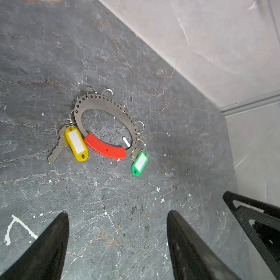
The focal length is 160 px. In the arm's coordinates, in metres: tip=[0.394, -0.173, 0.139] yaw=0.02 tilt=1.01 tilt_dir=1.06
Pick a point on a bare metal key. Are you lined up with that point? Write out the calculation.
Bare metal key: at (57, 150)
Going straight down, the gripper lands at: (50, 209)
Gap right in the picture ~ -0.002 m
Gap up in the picture ~ 0.066 m
Picture right, in the arm's axes = (cos(yaw), sin(yaw)) = (cos(0.02), sin(0.02)) = (1.000, 0.020)
Picture up, in the arm's axes = (-sin(yaw), cos(yaw)) = (-0.020, 1.000)
Move = gap right * picture right + gap up * picture up = -0.002 * (1.000, 0.020) + 0.066 * (-0.020, 1.000) = (-0.003, 0.066) m
Target = tip + move = (0.394, -0.173) + (-0.003, 0.066) = (0.391, -0.107) m
Distance to move = sqrt((-0.003)**2 + 0.066**2) = 0.066 m
Lined up (within 0.02 m)? 0.066 >= 0.02, so no
